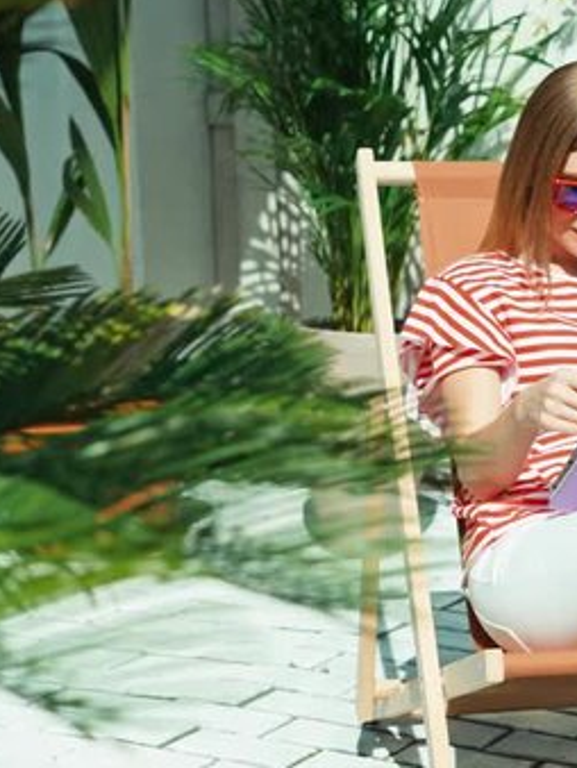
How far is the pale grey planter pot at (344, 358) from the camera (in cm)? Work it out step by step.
Edges: (310, 329), (381, 386)
True size ≈ 23.9 cm
Size in the image = √((381 − 310)² + (386 − 329)²) = 91 px
Focal length ≈ 2150 px
Distance from the camera = focal length × true size / size in the image = 2150 × 23.9 / 91 = 564.7 cm
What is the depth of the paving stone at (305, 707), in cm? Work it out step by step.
Edges: (241, 702), (355, 718)
True size ≈ 22.6 cm
Size in the image = √((355 − 241)² + (718 − 702)²) = 115 px
Distance from the camera = focal length × true size / size in the image = 2150 × 22.6 / 115 = 422.5 cm
